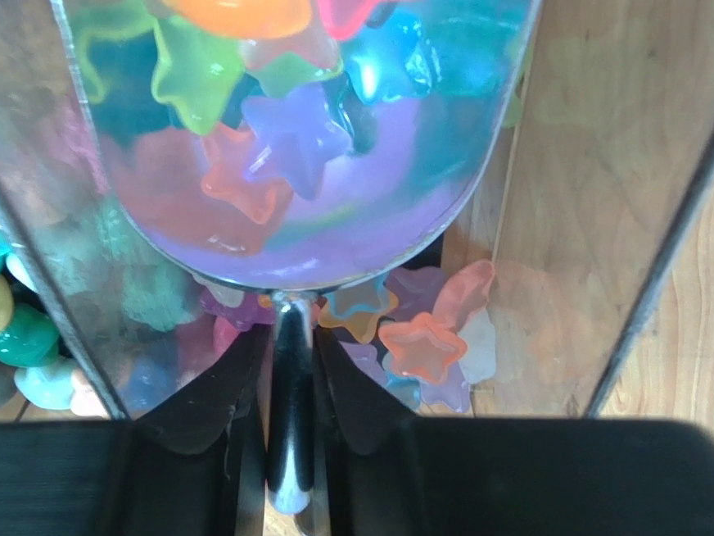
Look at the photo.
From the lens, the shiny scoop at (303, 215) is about 11 cm away.
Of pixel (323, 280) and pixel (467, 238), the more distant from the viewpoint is pixel (467, 238).
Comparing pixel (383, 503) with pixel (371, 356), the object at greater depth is pixel (371, 356).
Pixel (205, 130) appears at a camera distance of 10 cm.
